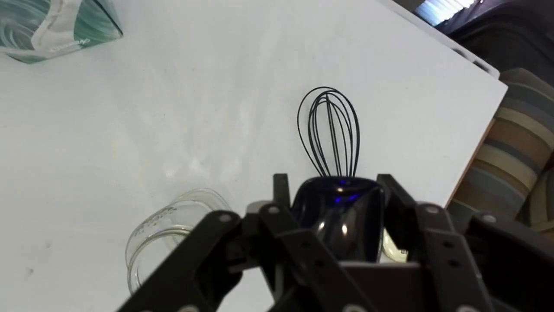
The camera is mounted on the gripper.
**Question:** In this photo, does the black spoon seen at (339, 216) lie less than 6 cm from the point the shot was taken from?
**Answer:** No

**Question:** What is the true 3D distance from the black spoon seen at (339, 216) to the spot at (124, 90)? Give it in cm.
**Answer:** About 33.3 cm

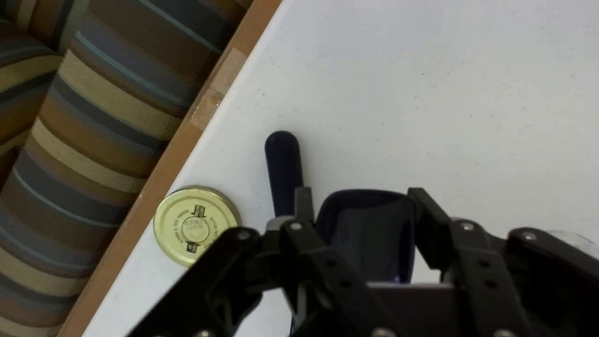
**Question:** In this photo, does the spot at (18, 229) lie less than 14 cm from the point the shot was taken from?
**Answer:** No

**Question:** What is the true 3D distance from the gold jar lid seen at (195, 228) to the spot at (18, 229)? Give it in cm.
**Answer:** About 21.4 cm

